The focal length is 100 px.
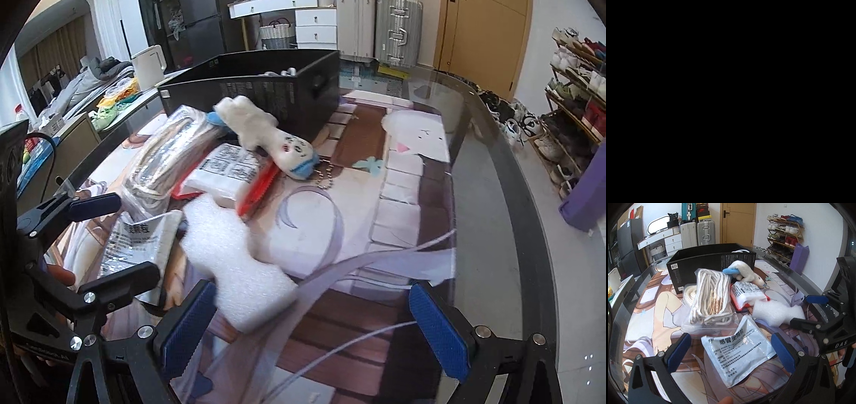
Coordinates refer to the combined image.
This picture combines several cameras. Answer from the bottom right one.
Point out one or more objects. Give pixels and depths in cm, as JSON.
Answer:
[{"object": "white sachet", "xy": [739, 351], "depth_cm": 10.5}, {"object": "bench", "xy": [654, 301], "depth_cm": 16.4}, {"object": "black box", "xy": [710, 261], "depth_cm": 15.6}]

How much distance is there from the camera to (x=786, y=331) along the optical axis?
13.0 centimetres

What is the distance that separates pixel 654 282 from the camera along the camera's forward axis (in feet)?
0.725

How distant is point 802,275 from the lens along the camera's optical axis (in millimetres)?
1204

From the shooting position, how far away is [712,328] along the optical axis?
0.390 ft

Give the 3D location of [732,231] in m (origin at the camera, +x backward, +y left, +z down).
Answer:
(-1.839, -0.027, -1.847)

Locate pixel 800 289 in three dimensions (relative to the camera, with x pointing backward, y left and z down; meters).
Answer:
(-0.220, -0.200, -0.046)

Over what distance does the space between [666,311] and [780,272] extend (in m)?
0.351

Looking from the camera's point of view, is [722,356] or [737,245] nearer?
[722,356]

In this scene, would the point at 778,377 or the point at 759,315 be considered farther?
the point at 759,315

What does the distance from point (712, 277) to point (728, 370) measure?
13.1 centimetres

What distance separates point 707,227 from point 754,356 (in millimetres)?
1943

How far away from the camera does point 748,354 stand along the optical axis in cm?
10.3

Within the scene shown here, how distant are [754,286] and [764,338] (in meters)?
0.095

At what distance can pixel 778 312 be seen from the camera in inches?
5.08

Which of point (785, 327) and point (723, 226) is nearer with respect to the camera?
point (785, 327)

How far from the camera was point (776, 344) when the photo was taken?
9.2 cm

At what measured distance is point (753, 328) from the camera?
0.120m
